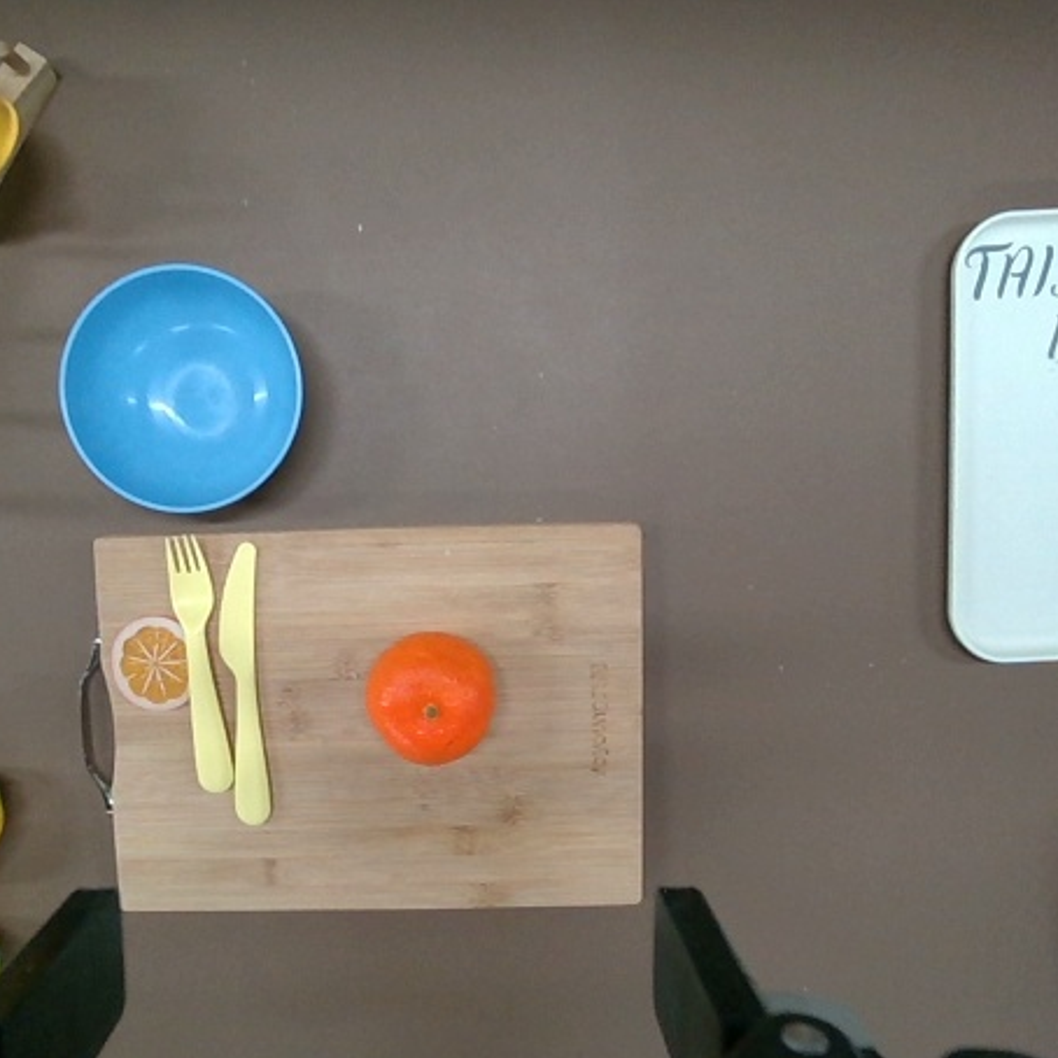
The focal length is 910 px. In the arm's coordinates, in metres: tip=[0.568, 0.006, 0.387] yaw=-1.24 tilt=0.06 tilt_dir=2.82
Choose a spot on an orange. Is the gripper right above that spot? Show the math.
Orange: pixel (434, 697)
Spot straight below the gripper: (453, 585)
Offset right in the picture: about -0.009 m
Offset up in the picture: about -0.052 m
Picture right, in the arm's axes = (cos(yaw), sin(yaw)) = (cos(-1.24), sin(-1.24)) = (0.325, -0.946)
Picture up, in the arm's axes = (-sin(yaw), cos(yaw)) = (0.946, 0.325)
Move = offset right * picture right + offset up * picture up = -0.009 * (0.325, -0.946) + (-0.052) * (0.946, 0.325) = (-0.052, -0.008) m
Goal = tip + move = (0.568, 0.006) + (-0.052, -0.008) = (0.516, -0.002) m
Distance to move = sqrt((-0.052)^2 + (-0.008)^2) = 0.053 m
Lined up (within 0.02 m)? 0.053 >= 0.02, so no
